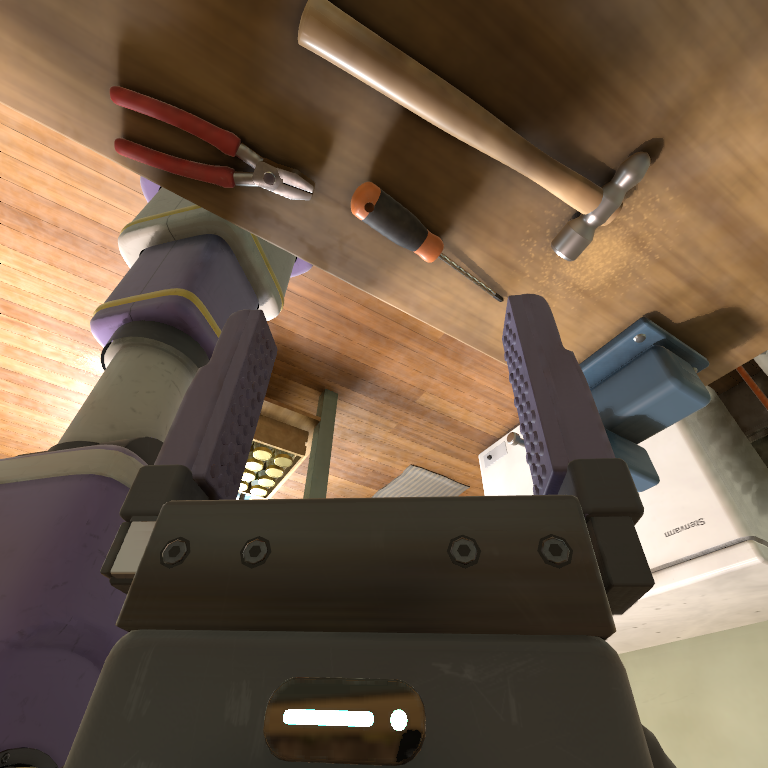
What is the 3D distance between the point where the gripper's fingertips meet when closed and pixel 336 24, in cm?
29.7

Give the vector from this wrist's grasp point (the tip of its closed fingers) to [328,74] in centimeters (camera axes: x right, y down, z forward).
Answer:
(-4.4, -22.9, 21.9)

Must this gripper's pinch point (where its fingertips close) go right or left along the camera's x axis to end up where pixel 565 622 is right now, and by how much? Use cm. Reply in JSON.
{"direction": "right", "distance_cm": 2.3}

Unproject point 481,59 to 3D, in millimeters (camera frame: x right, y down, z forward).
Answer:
(76, -252, 339)

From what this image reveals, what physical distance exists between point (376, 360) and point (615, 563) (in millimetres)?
1692

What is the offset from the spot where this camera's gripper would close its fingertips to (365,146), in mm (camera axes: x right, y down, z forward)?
(-17, -192, 257)

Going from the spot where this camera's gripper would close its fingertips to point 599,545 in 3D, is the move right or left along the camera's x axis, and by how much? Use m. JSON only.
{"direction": "right", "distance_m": 0.036}

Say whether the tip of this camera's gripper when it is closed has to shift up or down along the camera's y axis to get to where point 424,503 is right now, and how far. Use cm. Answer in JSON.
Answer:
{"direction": "down", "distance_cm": 3.7}

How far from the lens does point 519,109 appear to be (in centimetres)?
36.3

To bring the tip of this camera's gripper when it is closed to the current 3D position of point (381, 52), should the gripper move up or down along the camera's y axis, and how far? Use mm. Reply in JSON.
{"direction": "up", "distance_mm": 224}

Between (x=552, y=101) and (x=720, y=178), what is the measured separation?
181 mm

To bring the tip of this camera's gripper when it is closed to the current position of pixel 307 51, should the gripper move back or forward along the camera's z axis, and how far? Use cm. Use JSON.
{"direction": "forward", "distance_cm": 20.8}

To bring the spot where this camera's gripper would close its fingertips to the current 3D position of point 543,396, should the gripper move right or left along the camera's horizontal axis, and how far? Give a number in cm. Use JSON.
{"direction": "right", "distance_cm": 3.4}

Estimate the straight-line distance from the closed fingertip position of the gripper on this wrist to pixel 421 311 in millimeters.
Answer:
395

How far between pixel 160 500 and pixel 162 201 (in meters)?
0.74

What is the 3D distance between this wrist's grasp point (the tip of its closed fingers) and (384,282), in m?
0.37

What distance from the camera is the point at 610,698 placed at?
5.1cm

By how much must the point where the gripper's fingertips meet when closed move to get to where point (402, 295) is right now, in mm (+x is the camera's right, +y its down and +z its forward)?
(21, -83, 370)

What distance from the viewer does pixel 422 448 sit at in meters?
2.19

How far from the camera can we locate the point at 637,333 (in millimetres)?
514
